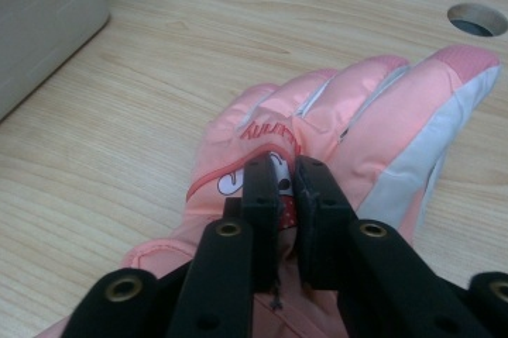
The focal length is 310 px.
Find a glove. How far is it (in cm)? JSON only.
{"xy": [374, 116], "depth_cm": 11.6}
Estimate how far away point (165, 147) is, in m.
0.200
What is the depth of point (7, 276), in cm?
15.9
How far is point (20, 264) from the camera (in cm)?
16.2
